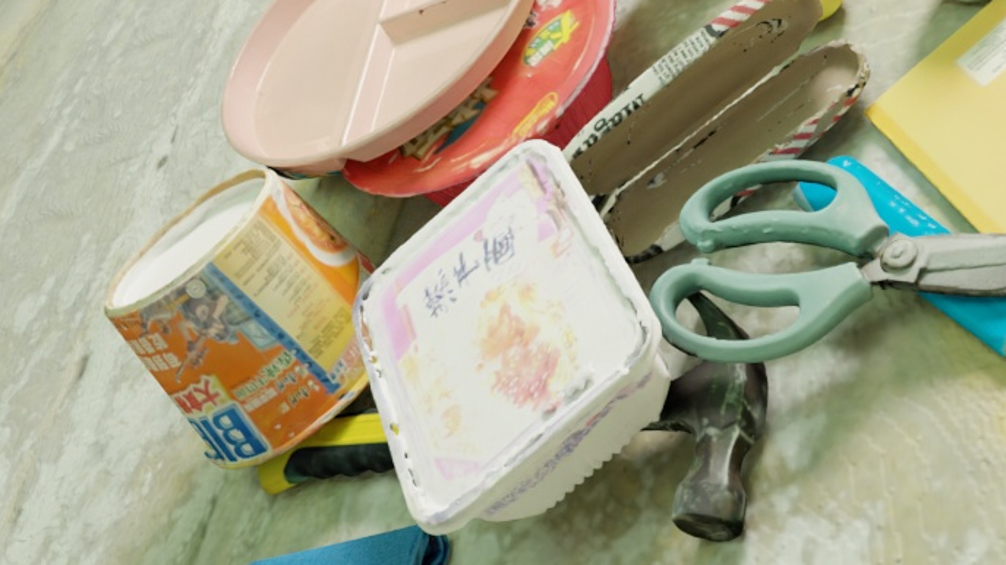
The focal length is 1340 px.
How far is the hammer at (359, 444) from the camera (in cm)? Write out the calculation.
Edges: (258, 469), (744, 524)
Real span across the line of sight ≈ 24.8 cm
Apparent span = √((744 − 258)² + (524 − 469)²) = 489 px
Depth = focal length × real span / apparent span = 1340 × 24.8 / 489 = 68.0 cm
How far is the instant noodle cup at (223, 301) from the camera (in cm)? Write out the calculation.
Edges: (177, 215), (337, 415)
Real span across the line of sight ≈ 14.6 cm
Apparent span = √((337 − 177)² + (415 − 215)²) = 256 px
Depth = focal length × real span / apparent span = 1340 × 14.6 / 256 = 76.4 cm
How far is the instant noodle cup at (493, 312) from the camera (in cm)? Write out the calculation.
Edges: (420, 227), (575, 486)
Real span across the line of sight ≈ 14.0 cm
Apparent span = √((575 − 420)² + (486 − 227)²) = 302 px
Depth = focal length × real span / apparent span = 1340 × 14.0 / 302 = 62.1 cm
